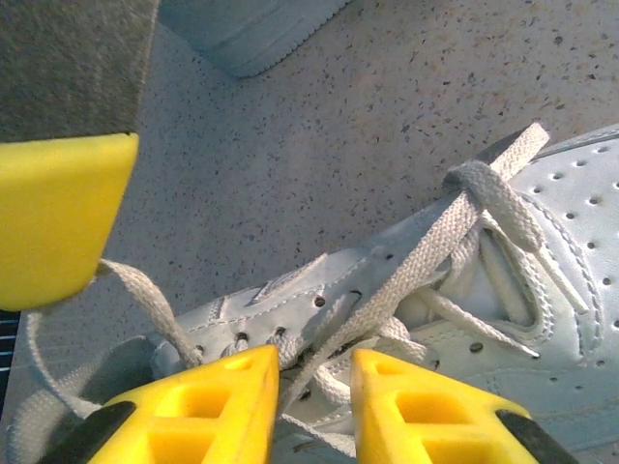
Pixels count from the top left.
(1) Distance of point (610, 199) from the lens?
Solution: Around 10cm.
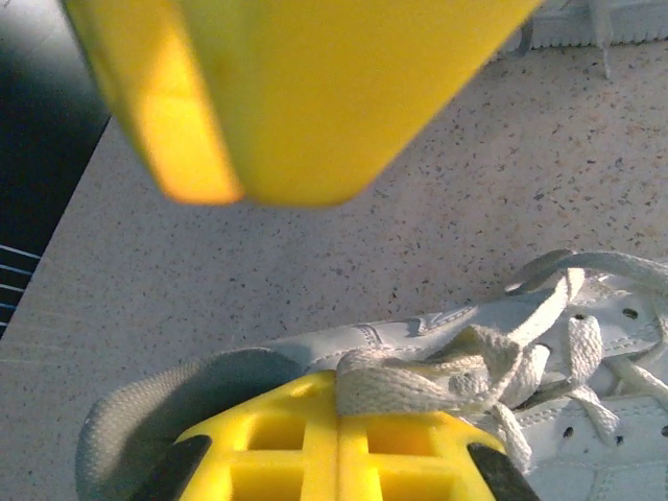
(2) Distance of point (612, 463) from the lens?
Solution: Around 11cm.
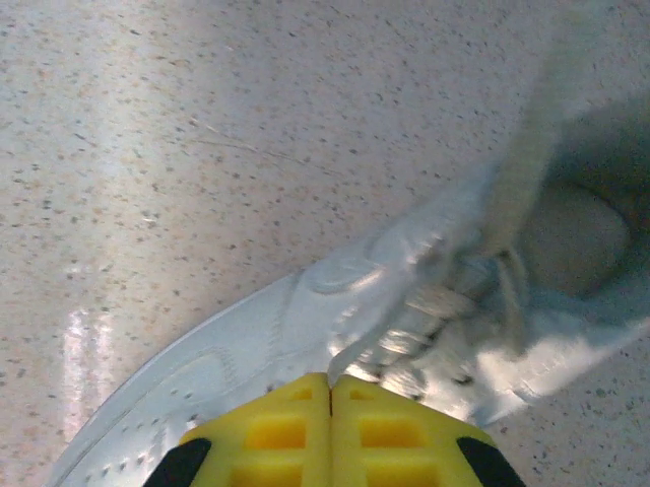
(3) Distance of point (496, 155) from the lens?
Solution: Around 23cm.
